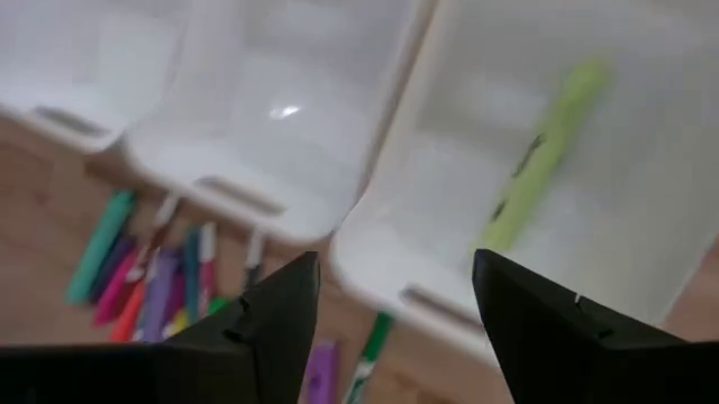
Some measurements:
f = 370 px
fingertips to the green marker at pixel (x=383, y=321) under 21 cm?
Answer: Yes
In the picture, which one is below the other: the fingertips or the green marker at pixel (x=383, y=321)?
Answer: The green marker at pixel (x=383, y=321)
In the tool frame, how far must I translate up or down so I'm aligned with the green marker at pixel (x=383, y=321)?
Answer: Down 11.6 cm
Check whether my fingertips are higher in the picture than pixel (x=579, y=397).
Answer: Yes
